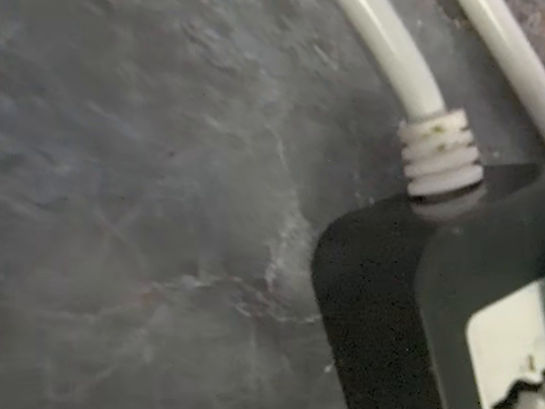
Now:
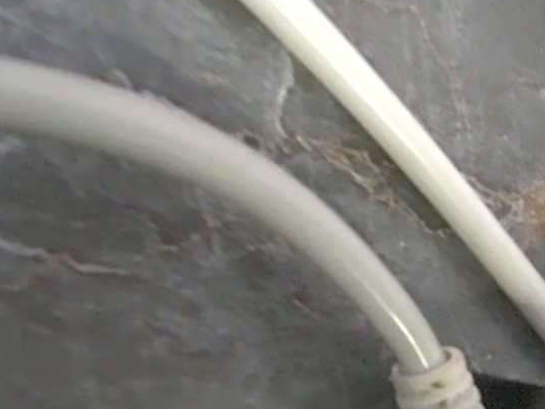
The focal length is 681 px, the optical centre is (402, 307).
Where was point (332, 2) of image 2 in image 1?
out of view
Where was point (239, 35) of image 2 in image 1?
out of view
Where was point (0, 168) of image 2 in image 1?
out of view
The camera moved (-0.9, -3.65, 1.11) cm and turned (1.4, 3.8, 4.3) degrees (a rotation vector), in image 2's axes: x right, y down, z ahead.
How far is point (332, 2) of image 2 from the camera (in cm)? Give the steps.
Match in image 1: out of view, so can't triangulate
Depth ≈ 10.7 cm
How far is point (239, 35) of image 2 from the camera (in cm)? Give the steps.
Match in image 1: out of view, so can't triangulate
Depth ≈ 9.8 cm
